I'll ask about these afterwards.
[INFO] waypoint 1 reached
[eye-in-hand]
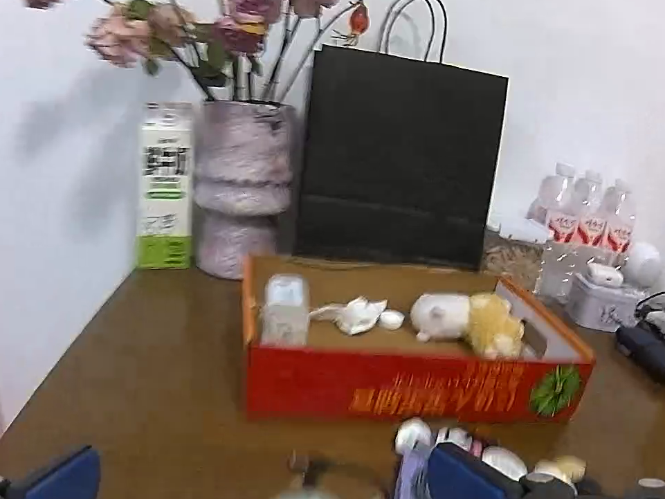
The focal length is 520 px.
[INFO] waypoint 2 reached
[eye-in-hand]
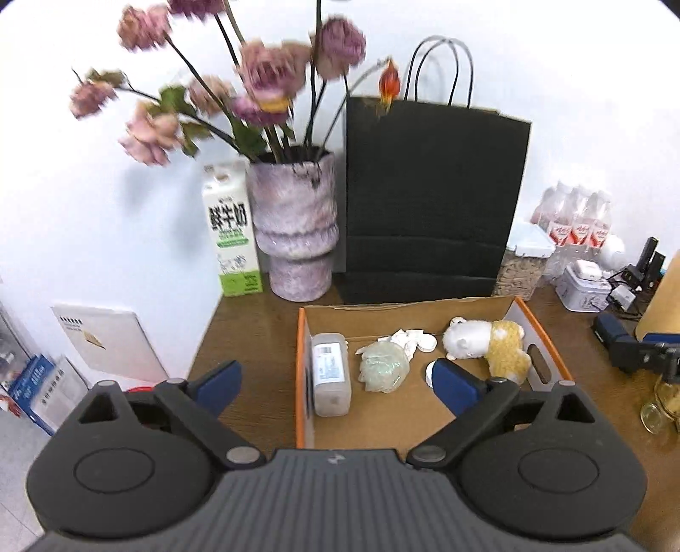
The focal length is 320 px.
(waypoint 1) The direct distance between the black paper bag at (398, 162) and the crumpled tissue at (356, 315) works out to 21 centimeters.
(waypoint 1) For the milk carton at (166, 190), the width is 7 centimeters.
